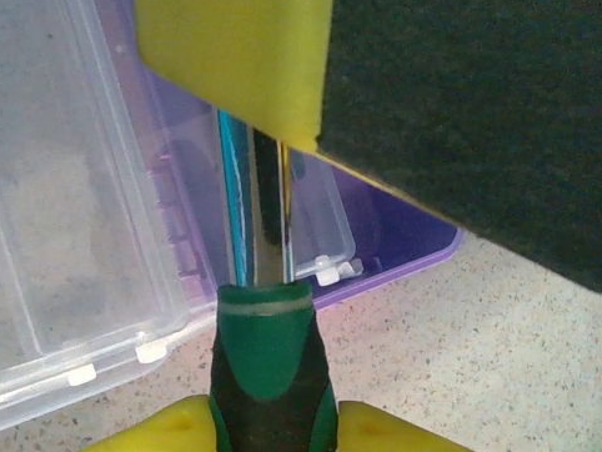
Give the 3D distance separating the spot at pixel (371, 185) and the ratchet at (262, 340).

My estimate is 272 mm.

Roughly how much farther back than the ratchet at (262, 340) is the spot at pixel (73, 127)?

Depth difference is 186 mm.

From where the camera sits, does the spot at pixel (202, 115) lie nearer than the spot at pixel (371, 185)? Reply YES or NO.

YES

Is the spot at pixel (307, 300) less than 30 mm away from where the picture was taken? Reply YES or NO.

NO

What's the camera's distance to the spot at pixel (217, 413)?

Close to 76 mm.

distance camera the spot at pixel (179, 451)

68 mm, roughly.

I want to know how far the spot at pixel (467, 411) is from the spot at pixel (179, 451).

Approximately 329 mm.

Estimate the distance between the camera and the spot at pixel (467, 411).

It's 350 mm away.

